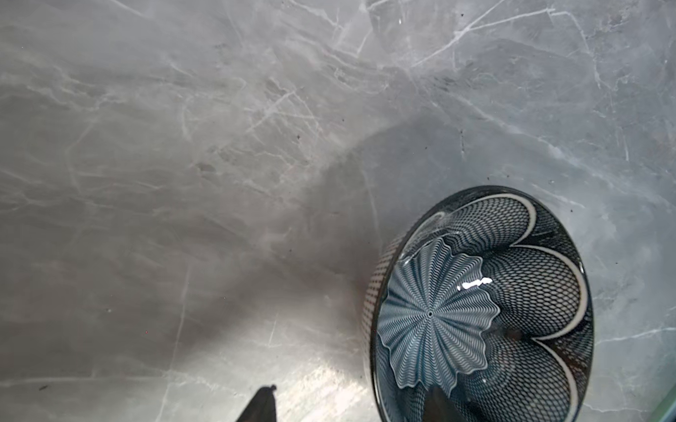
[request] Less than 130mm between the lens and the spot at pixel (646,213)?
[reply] No
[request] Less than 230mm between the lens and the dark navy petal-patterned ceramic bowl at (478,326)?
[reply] Yes
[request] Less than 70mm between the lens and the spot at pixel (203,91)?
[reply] No
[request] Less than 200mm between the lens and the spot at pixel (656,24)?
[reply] No
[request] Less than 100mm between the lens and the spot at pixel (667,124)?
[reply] No
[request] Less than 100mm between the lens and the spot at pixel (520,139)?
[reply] No
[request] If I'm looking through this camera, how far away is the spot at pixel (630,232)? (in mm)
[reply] 253mm
